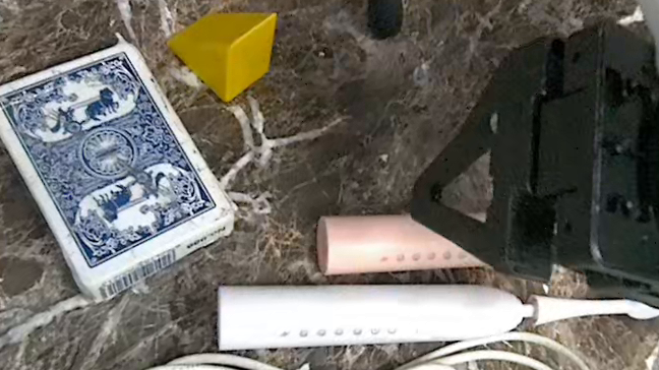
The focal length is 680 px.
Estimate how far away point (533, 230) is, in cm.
21.0
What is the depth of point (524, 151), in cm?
20.6
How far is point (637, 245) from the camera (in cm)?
19.5
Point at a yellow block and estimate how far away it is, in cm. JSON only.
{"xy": [223, 45], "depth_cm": 30.1}
